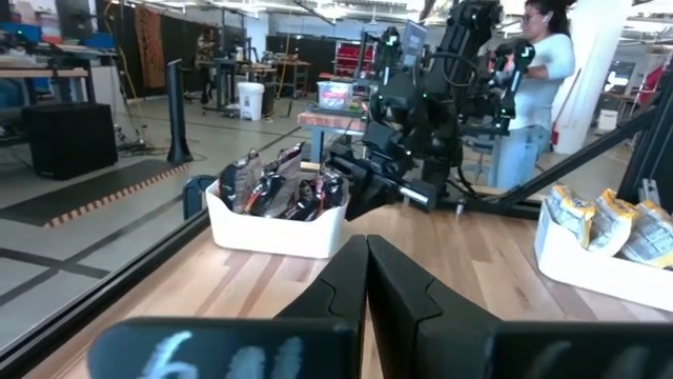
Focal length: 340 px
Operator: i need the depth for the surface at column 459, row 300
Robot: The surface at column 459, row 300 sits about 65 millimetres away.
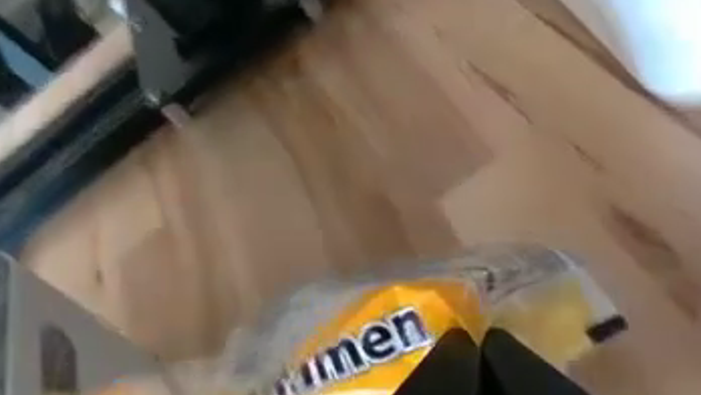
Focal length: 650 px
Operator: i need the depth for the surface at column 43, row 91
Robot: The surface at column 43, row 91 sits about 593 millimetres away.
